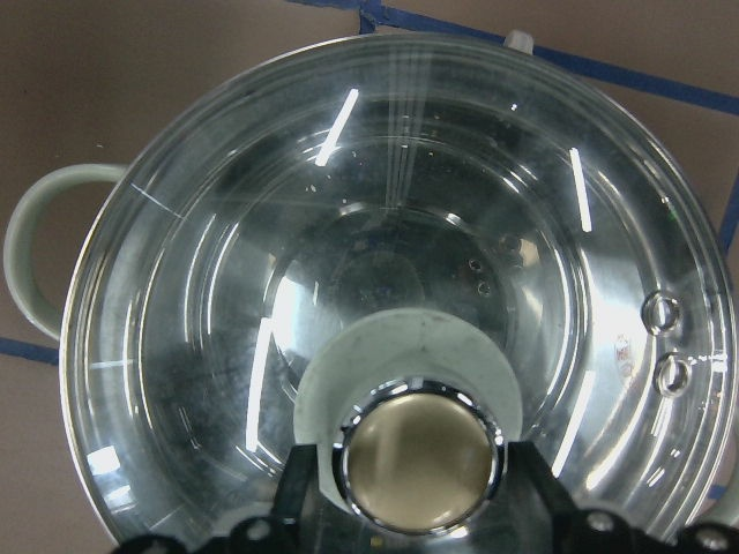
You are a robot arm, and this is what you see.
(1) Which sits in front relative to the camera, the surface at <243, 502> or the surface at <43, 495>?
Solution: The surface at <243, 502>
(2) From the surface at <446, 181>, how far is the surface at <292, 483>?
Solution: Roughly 14.3 centimetres
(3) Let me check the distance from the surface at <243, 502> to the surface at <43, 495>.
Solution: Roughly 19.6 centimetres
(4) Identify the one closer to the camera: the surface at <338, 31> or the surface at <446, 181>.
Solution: The surface at <446, 181>
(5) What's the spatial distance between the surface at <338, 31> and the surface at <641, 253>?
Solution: Roughly 20.5 centimetres
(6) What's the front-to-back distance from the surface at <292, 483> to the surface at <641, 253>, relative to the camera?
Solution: Roughly 6.8 centimetres
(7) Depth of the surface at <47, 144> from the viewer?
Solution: Roughly 31.0 centimetres
